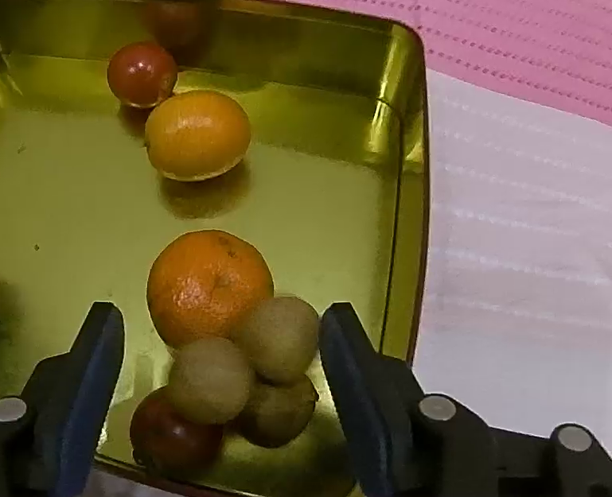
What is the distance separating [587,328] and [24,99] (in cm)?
28.2

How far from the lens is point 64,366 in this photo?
87 mm

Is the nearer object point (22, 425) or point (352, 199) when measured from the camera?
point (22, 425)

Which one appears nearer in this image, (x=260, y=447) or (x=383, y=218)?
(x=260, y=447)

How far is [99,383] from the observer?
0.300 feet

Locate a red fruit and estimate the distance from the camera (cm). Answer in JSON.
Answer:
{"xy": [173, 436], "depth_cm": 12.9}

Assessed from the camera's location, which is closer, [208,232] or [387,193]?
[208,232]

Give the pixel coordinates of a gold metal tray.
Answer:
[407,158]

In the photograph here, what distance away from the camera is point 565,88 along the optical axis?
0.24 m

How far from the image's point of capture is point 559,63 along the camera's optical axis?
247 mm

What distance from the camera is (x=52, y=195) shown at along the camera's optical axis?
186 mm

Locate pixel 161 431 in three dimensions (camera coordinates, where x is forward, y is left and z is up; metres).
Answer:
(0.129, 0.039, -0.053)

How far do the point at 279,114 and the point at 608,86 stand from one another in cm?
20.3

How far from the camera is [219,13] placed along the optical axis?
7.32 inches

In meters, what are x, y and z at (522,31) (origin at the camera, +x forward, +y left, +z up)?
(0.255, -0.136, 0.124)

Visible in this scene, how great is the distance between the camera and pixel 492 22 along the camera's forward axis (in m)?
0.26

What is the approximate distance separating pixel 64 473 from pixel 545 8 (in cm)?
34.0

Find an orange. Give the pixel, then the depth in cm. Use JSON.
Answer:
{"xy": [208, 285], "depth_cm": 14.1}

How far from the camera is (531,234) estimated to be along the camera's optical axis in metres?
0.20

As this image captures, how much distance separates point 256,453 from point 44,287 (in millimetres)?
100
